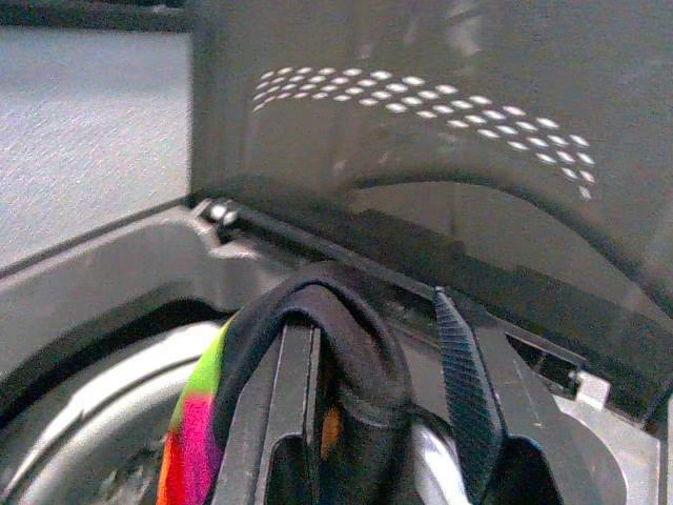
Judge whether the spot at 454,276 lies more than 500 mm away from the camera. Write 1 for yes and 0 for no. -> 0
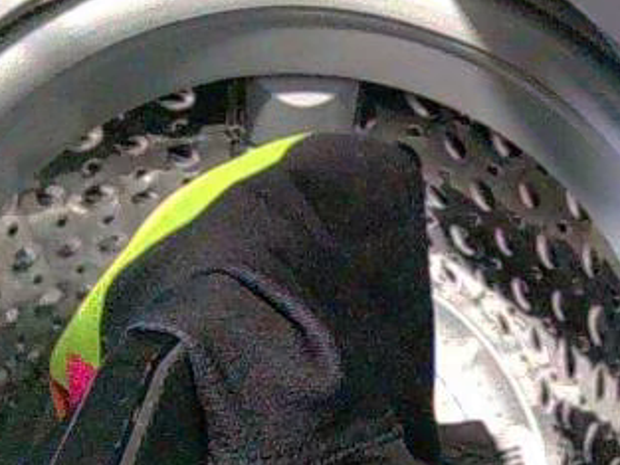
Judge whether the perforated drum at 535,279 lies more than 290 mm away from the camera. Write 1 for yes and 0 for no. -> 1
